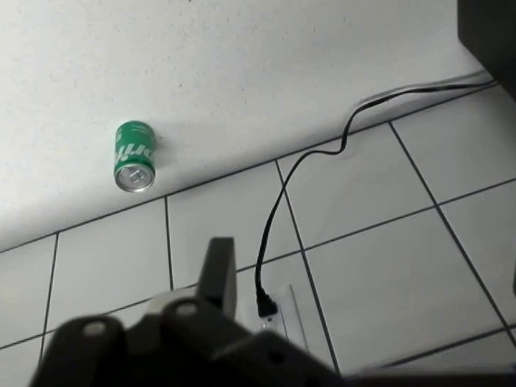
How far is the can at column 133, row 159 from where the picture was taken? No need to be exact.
73 cm
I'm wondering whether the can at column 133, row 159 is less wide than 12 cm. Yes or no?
Yes
